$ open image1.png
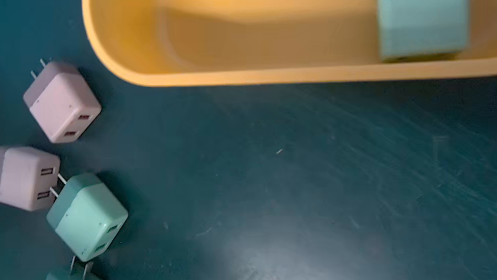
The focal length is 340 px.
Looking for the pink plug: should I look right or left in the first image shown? left
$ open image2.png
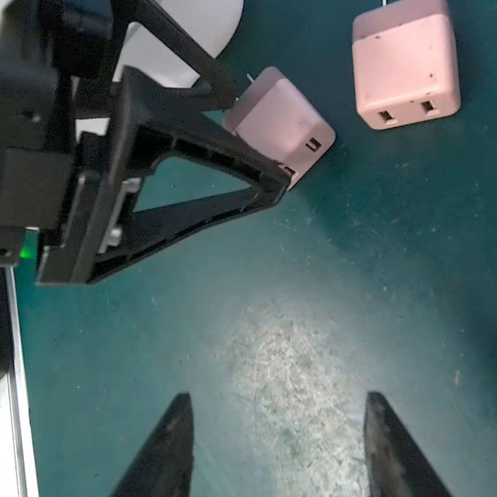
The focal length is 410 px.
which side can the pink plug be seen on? right
